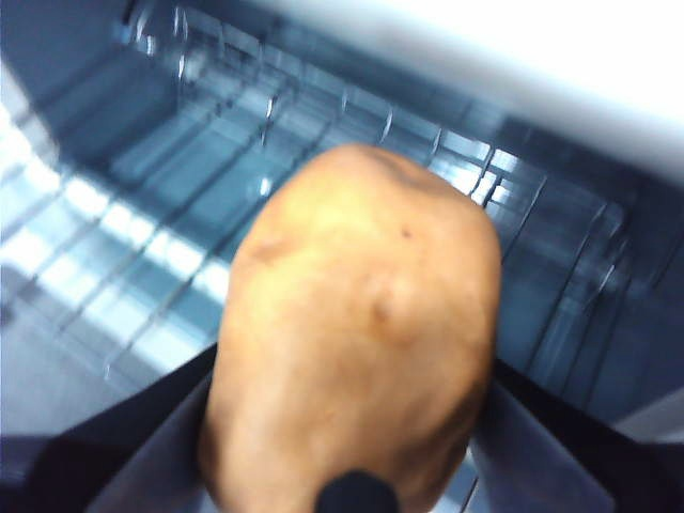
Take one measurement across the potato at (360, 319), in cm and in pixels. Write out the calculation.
Actual span: about 6.4 cm
Opposite edges: (331, 479), (391, 153)
Span in pixels = sqrt((391 - 331)^2 + (479 - 153)^2) = 331 px
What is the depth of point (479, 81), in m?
0.189
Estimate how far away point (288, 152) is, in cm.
25.9
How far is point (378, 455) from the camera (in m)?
0.077
